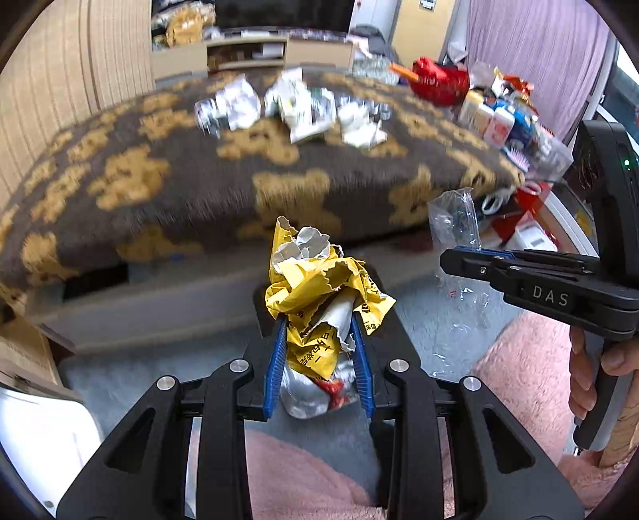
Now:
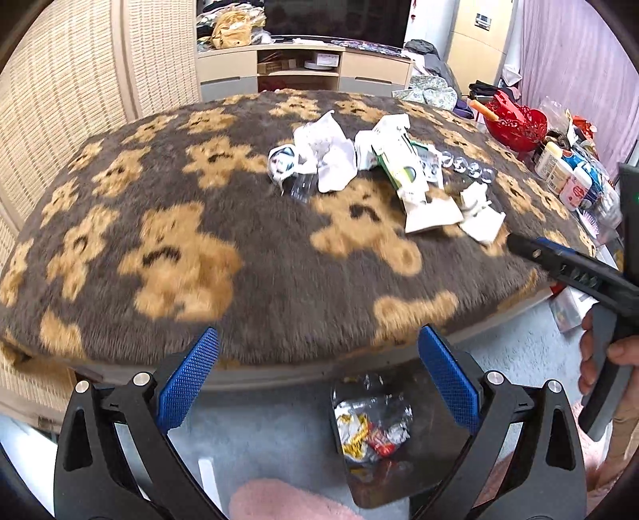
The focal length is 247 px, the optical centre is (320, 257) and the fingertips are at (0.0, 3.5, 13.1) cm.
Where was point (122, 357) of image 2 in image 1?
[85, 240]
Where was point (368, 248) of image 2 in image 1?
[257, 152]
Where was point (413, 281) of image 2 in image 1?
[289, 166]
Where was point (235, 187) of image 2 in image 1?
[172, 136]
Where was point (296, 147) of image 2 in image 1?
[214, 101]
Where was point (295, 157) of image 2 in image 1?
[213, 108]
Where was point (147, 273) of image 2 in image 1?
[108, 187]
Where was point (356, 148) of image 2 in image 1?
[265, 101]
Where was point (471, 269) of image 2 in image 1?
[346, 162]
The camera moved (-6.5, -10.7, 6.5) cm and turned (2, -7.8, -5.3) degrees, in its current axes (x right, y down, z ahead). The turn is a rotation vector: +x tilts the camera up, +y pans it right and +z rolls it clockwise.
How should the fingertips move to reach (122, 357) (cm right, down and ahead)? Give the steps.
Same point in image 1: (85, 240)
Lens distortion: too large to triangulate
Depth by eye ≈ 13.1 cm
Right of the camera ≈ -15.1 cm
Down from the camera ≈ 7.6 cm
From the fingertips = (right, down, depth) − fingertips = (-15.1, 7.6, 13.1) − (0.0, 3.5, 13.1) = (-15.1, 4.1, 0.0) cm
Between the fingers? no
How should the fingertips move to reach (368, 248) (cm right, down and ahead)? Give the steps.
Same point in image 1: (257, 152)
Lens distortion: too large to triangulate
Depth by eye ≈ 20.3 cm
Right of the camera = (x − centre x) × depth ÷ focal length = (368 − 320) × 20.3 ÷ 247 = 3.9 cm
Down from the camera = (y − centre y) × depth ÷ focal length = (248 − 257) × 20.3 ÷ 247 = -0.7 cm
From the fingertips = (right, down, depth) − fingertips = (3.9, -0.7, 20.3) − (0.0, 3.5, 13.1) = (3.9, -4.2, 7.2) cm
Between the fingers? no
